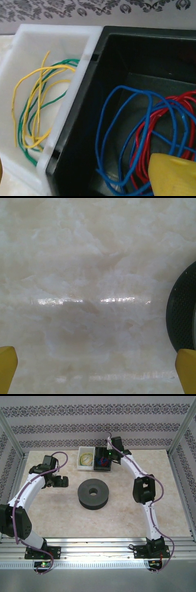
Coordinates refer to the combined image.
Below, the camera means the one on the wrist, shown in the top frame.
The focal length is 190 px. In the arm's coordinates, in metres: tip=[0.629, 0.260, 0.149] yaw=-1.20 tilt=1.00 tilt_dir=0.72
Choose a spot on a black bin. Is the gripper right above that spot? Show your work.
Black bin: pixel (79, 118)
Spot straight below the gripper: (130, 174)
Gap right in the picture ≈ -0.023 m
Gap up in the picture ≈ 0.041 m
Picture right, in the arm's axes = (cos(yaw), sin(yaw)) = (cos(-1.20), sin(-1.20)) = (0.362, -0.932)
Picture up, in the arm's axes = (-sin(yaw), cos(yaw)) = (0.932, 0.362)
Move = gap right × picture right + gap up × picture up = -0.023 × (0.362, -0.932) + 0.041 × (0.932, 0.362) = (0.030, 0.036) m
New position = tip + move = (0.629, 0.260) + (0.030, 0.036) = (0.659, 0.296) m
Distance to move = √(0.030² + 0.036²) = 0.047 m
Lined up (within 0.02 m)? 0.047 ≥ 0.02, so no
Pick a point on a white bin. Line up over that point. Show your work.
White bin: pixel (55, 28)
Spot straight below the gripper: (130, 174)
Gap right in the picture ≈ -0.047 m
Gap up in the picture ≈ 0.148 m
Picture right, in the arm's axes = (cos(yaw), sin(yaw)) = (cos(-1.20), sin(-1.20)) = (0.362, -0.932)
Picture up, in the arm's axes = (-sin(yaw), cos(yaw)) = (0.932, 0.362)
Move = gap right × picture right + gap up × picture up = -0.047 × (0.362, -0.932) + 0.148 × (0.932, 0.362) = (0.121, 0.097) m
New position = tip + move = (0.629, 0.260) + (0.121, 0.097) = (0.750, 0.357) m
Distance to move = √(0.121² + 0.097²) = 0.155 m
Lined up to begin with (within 0.02 m)? 0.155 ≥ 0.02, so no
